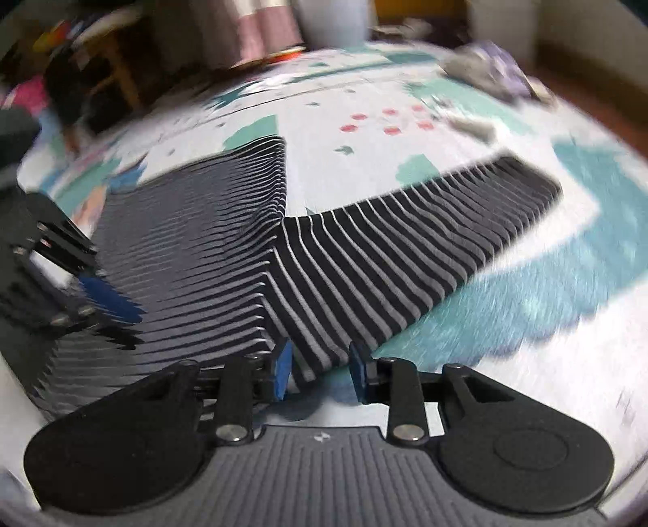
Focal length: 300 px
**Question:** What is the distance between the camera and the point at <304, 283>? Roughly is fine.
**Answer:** It's 22 centimeters away.

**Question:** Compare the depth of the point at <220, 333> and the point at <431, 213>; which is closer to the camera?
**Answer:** The point at <220, 333> is nearer the lens.

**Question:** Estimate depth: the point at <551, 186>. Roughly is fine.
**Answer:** I'd estimate 24 centimeters.

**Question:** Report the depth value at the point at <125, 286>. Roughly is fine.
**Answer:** Roughly 26 centimeters.

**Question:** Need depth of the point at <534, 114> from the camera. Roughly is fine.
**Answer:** Somewhere near 37 centimeters.

